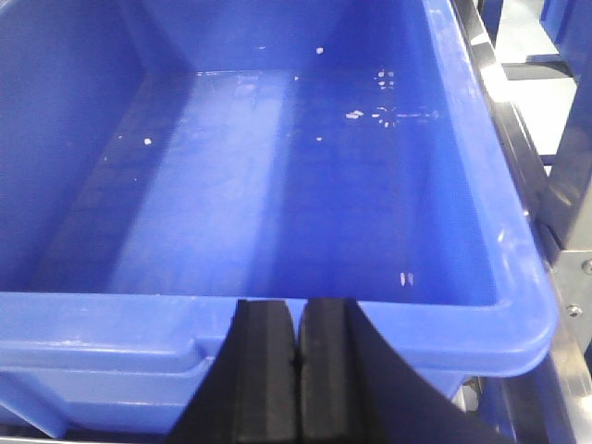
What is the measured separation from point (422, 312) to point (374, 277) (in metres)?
0.21

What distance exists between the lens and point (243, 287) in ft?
1.21

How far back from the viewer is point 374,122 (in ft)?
1.64

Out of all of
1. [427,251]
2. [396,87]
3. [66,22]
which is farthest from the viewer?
[396,87]

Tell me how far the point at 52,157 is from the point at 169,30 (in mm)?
236

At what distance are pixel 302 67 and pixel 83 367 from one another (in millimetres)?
488

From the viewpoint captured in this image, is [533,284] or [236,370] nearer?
[236,370]

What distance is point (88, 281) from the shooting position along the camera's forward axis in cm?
38.5

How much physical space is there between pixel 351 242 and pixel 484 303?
0.22 metres

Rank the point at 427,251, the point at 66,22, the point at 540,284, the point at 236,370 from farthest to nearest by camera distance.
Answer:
the point at 66,22 > the point at 427,251 > the point at 540,284 > the point at 236,370

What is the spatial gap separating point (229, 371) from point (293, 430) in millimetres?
17

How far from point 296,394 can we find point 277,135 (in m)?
0.43

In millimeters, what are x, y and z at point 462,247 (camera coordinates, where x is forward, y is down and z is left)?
(204, 18, -74)

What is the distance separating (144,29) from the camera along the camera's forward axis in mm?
567

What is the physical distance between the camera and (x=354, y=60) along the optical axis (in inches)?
22.44

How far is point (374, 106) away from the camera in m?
0.52

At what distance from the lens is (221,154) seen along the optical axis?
0.48 m

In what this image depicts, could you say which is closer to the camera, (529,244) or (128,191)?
(529,244)

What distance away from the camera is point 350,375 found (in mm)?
85

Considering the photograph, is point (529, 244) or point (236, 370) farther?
point (529, 244)

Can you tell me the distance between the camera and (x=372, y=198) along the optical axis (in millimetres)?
422

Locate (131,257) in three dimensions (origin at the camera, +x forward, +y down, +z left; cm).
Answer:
(39.8, 4.4, 14.2)

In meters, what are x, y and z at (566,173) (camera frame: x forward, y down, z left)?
(0.313, -0.023, -0.183)
